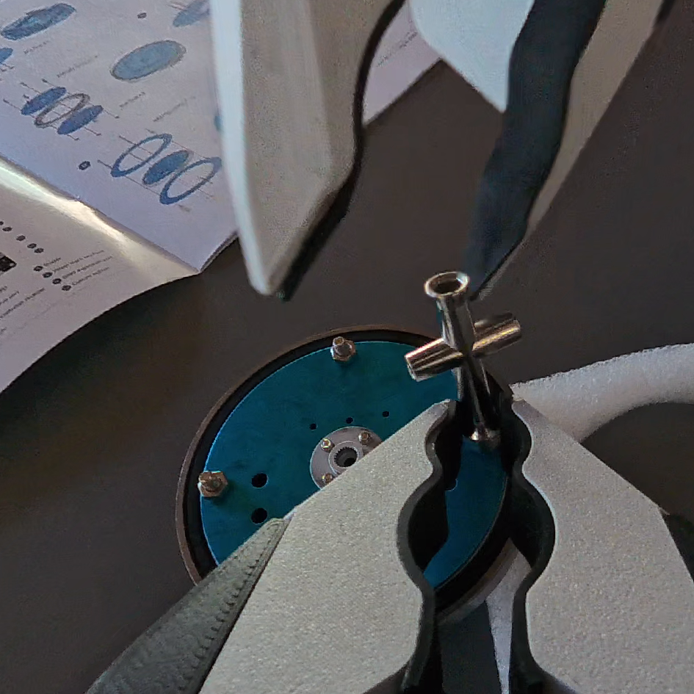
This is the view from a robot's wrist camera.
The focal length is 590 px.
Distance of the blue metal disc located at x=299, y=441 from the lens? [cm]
16.4 centimetres
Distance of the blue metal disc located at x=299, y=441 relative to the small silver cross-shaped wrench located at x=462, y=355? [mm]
61 millimetres
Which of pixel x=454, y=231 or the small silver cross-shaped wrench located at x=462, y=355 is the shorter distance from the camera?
the small silver cross-shaped wrench located at x=462, y=355
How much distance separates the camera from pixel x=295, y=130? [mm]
94 millimetres
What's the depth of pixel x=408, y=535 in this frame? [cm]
9.0 centimetres
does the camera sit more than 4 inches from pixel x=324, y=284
yep
